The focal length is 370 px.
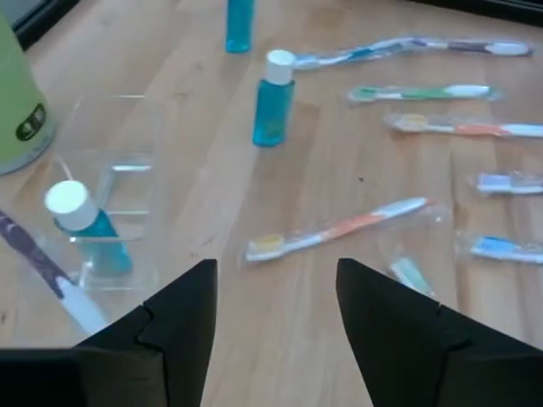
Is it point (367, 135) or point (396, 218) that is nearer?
point (396, 218)

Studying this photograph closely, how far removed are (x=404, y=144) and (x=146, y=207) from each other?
0.868 feet

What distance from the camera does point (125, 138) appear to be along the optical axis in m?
0.348

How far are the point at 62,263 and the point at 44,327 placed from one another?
4.9 centimetres

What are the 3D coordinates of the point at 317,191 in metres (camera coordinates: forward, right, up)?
(0.340, 0.041, 0.011)

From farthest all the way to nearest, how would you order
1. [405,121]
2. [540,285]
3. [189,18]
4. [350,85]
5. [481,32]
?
[481,32] → [189,18] → [350,85] → [405,121] → [540,285]

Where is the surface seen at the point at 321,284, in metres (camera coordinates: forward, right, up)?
(0.289, 0.039, -0.063)

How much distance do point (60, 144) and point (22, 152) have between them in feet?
0.125

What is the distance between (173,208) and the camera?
1.018 feet

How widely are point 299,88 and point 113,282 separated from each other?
0.938 ft

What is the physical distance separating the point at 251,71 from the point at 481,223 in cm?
28.5

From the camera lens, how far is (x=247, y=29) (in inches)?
16.81

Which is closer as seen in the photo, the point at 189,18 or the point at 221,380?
the point at 221,380

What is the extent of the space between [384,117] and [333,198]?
0.430ft

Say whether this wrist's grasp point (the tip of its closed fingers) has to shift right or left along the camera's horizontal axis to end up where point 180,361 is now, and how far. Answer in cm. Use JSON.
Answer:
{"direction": "left", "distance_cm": 1.8}

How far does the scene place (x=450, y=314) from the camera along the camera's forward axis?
7.3cm

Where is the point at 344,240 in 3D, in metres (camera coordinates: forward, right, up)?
(0.314, 0.061, -0.031)

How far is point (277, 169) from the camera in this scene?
0.349 meters

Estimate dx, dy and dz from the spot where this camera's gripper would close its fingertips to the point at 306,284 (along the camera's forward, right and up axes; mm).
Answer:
(178, 25, -43)

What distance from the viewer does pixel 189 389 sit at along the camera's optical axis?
73 mm

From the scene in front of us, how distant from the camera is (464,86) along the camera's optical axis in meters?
0.447

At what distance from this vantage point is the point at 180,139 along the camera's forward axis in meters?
0.356

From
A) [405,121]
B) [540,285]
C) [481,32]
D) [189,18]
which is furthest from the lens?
[481,32]

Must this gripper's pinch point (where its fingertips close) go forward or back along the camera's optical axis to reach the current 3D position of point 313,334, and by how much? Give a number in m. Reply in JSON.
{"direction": "forward", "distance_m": 0.157}

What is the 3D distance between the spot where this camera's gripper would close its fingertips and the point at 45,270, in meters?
0.149

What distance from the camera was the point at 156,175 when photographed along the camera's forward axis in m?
0.327

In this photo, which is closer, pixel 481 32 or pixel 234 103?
pixel 234 103
